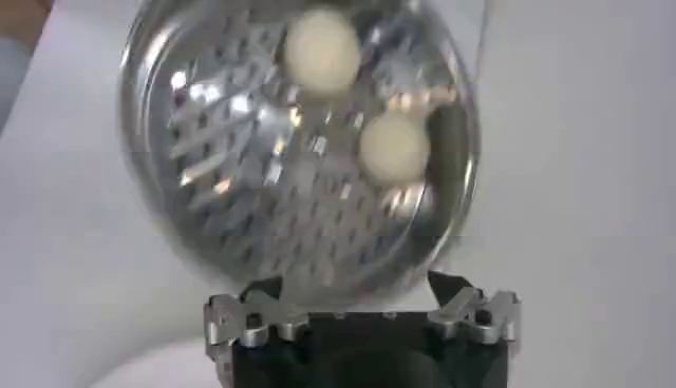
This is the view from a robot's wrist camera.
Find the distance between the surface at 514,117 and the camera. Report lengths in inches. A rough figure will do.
21 inches
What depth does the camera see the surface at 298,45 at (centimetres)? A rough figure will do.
31 centimetres
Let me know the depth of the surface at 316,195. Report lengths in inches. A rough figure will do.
13 inches
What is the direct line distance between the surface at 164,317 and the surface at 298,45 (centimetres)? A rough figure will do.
34 centimetres
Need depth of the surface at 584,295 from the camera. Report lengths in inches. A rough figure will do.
14 inches
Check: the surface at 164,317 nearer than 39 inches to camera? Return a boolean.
True
